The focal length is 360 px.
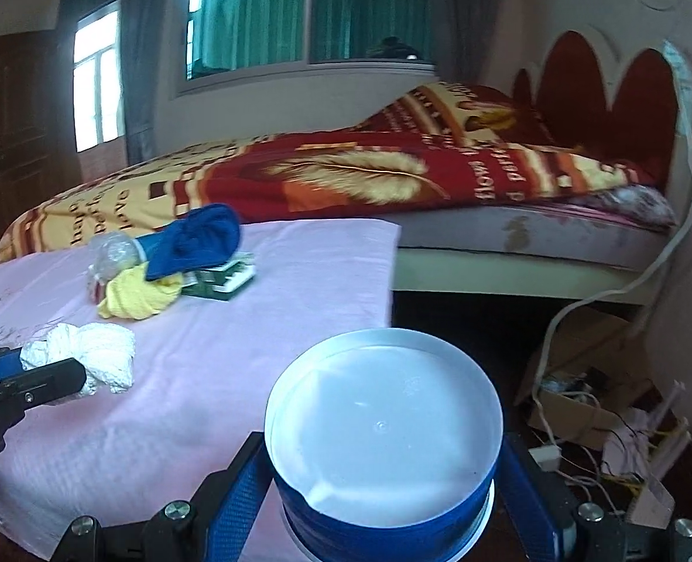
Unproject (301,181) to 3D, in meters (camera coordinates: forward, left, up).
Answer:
(0.639, 0.082, 0.184)

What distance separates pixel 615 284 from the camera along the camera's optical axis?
679 millimetres

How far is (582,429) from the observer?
0.604 m

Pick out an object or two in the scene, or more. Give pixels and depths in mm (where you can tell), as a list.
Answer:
- bed [378, 174]: 639 mm
- cardboard box [583, 395]
- blue paper cup [383, 466]: 80 mm

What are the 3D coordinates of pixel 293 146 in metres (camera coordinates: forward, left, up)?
(1.001, 0.158, 0.400)

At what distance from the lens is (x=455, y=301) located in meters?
1.145

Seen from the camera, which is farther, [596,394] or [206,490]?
[596,394]

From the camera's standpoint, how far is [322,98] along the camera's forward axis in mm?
1874

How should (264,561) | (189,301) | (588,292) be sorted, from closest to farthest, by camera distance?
(264,561), (189,301), (588,292)

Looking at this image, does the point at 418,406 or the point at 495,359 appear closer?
the point at 418,406

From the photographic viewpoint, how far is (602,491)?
0.497m

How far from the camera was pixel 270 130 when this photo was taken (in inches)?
77.16

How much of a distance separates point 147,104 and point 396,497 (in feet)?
8.159

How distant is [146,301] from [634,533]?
417 mm

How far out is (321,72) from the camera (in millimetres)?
1822

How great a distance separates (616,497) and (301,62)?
233.3 cm

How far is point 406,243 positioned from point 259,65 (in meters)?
1.853

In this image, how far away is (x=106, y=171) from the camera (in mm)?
2344
